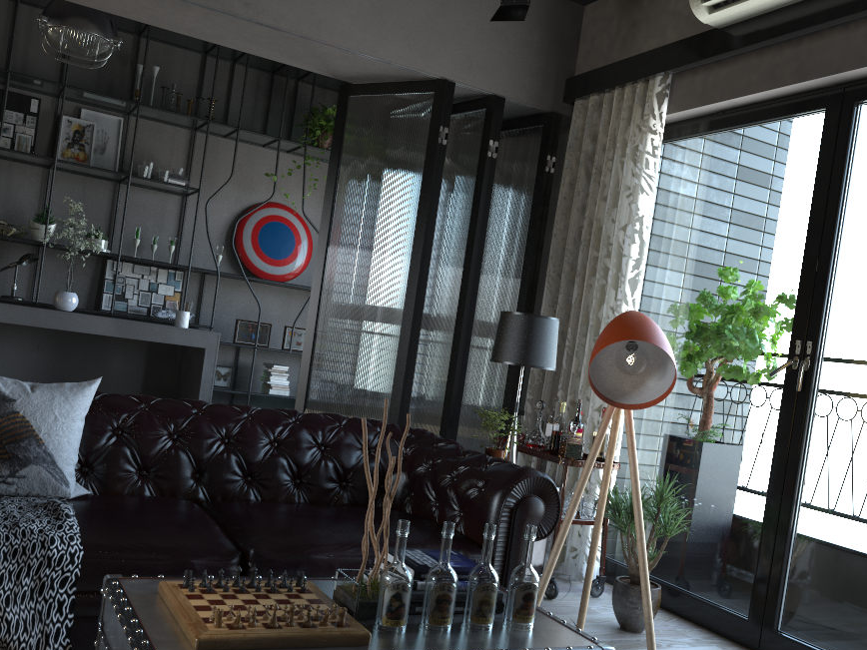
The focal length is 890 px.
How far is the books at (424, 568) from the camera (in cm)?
263.4
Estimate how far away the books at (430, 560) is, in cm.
263.3
